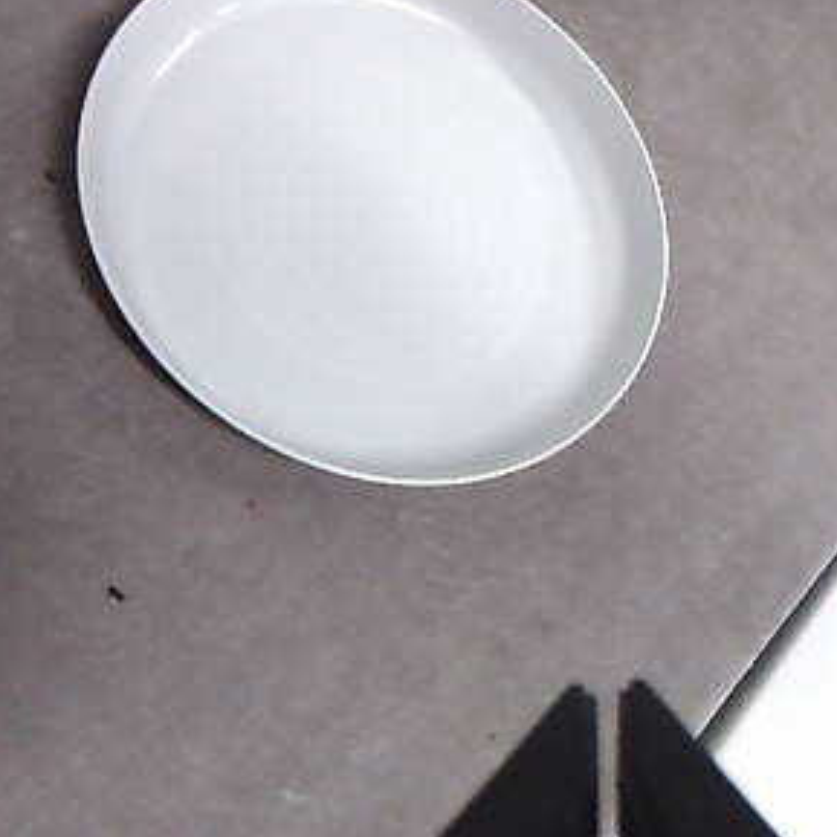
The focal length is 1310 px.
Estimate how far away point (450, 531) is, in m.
0.403
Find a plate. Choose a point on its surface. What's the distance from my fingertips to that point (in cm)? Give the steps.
Where the fingertips would meet: pixel (620, 722), depth ≈ 12.3 cm
Plate: pixel (372, 204), depth ≈ 42.1 cm
Ahead = object depth - fingertip depth = 42.1 - 12.3 = 29.8 cm
Right of the fingertips ≈ -7.7 cm
Down from the fingertips ≈ -9.5 cm
Total distance = sqrt(ahead^2 + right^2 + down^2) = sqrt(29.8^2 + (-7.7)^2 + (-9.5)^2) = 32.2 cm
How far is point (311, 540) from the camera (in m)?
0.383
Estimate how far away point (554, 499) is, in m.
0.421
